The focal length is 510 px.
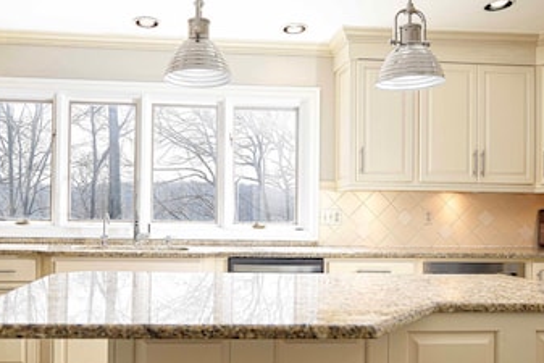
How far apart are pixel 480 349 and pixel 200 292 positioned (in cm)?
83

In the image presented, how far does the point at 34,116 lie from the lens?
11.9ft

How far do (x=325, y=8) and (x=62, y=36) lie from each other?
183 centimetres

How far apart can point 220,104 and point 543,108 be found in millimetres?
2271

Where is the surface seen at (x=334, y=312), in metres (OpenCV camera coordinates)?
(0.15, 0.33, 1.30)

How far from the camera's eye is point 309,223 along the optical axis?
3948 mm

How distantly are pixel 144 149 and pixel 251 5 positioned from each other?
1254 millimetres

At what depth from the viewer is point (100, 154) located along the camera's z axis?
3711 millimetres

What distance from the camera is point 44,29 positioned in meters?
3.47

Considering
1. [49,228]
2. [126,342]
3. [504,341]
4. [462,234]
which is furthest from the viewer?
[462,234]

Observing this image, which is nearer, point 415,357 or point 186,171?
point 415,357

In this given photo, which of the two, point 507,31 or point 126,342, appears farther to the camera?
point 507,31

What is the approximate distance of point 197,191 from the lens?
3.86m

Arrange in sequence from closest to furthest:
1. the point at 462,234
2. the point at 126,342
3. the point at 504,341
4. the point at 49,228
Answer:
the point at 126,342
the point at 504,341
the point at 49,228
the point at 462,234

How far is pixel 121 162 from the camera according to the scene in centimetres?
374

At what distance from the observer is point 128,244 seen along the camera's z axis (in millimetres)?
3480

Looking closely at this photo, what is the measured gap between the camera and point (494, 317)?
1580 millimetres

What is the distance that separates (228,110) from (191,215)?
848 mm

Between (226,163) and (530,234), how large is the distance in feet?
7.88

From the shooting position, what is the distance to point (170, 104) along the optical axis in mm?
3852

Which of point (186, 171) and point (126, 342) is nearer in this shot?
point (126, 342)

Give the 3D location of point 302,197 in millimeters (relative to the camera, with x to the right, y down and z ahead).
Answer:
(214, 135, 3998)

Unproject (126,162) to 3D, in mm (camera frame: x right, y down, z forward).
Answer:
(-1111, -147, 3746)
